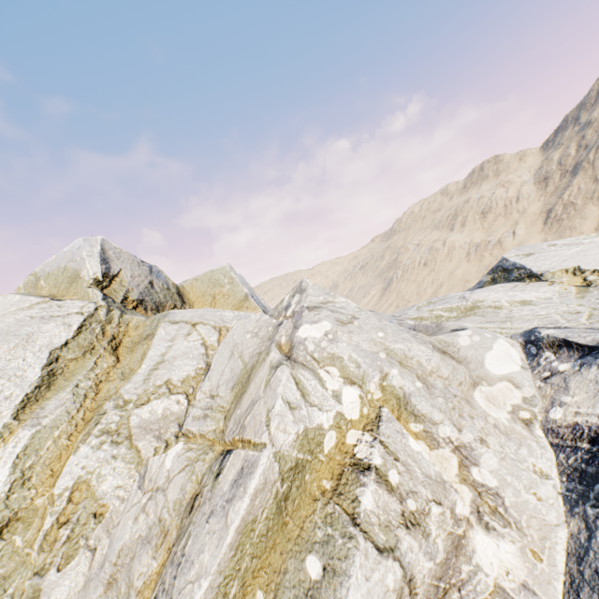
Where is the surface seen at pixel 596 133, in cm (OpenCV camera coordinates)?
(5597, -3129, 5641)

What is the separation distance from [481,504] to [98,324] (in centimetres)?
1117

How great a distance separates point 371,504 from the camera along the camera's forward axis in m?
3.89

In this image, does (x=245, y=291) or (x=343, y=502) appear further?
(x=245, y=291)

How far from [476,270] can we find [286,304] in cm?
6019

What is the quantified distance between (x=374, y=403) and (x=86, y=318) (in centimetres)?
960

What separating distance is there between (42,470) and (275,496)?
22.4 feet

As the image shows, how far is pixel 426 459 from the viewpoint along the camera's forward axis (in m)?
4.11

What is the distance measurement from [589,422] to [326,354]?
13.1ft

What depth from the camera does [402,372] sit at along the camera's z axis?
204 inches

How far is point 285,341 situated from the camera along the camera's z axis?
6.53 metres

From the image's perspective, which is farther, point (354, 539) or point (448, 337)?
point (448, 337)

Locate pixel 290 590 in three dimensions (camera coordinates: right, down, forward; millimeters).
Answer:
(-109, 3548, 3656)

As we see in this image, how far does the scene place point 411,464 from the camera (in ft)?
13.5

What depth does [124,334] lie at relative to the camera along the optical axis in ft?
34.8

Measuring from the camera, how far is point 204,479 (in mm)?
5473

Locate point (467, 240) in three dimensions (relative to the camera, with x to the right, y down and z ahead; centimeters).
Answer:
(3986, -1410, 7106)

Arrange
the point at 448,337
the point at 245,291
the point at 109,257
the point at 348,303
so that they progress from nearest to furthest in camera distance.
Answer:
the point at 448,337 < the point at 348,303 < the point at 109,257 < the point at 245,291

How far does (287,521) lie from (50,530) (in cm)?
587

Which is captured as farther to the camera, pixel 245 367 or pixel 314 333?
pixel 245 367

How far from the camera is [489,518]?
3697mm

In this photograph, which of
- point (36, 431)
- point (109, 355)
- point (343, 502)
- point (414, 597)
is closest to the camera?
point (414, 597)

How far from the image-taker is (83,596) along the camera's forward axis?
560 cm
